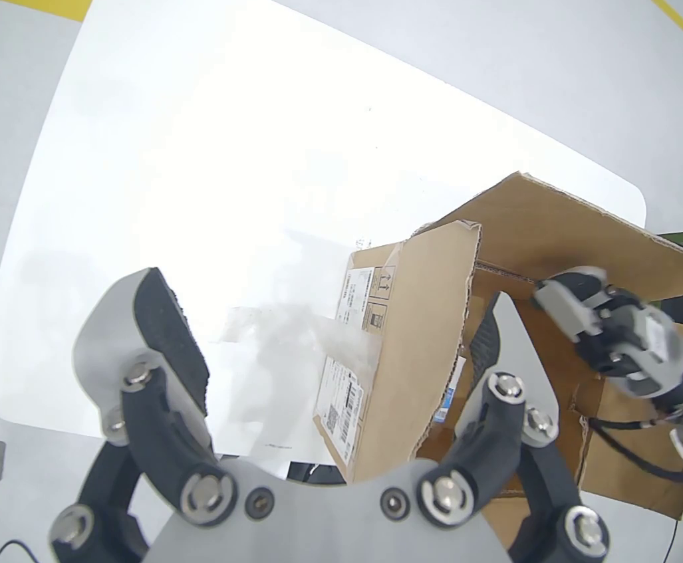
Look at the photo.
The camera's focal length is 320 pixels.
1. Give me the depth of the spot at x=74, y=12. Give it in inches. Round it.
33 inches.
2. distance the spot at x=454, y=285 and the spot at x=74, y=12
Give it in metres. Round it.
1.33 metres.
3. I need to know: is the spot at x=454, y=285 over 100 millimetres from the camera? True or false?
True.
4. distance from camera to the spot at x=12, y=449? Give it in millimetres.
787 millimetres.
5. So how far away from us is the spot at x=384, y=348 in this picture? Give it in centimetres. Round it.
28 centimetres.
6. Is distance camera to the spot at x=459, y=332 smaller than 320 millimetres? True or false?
True.
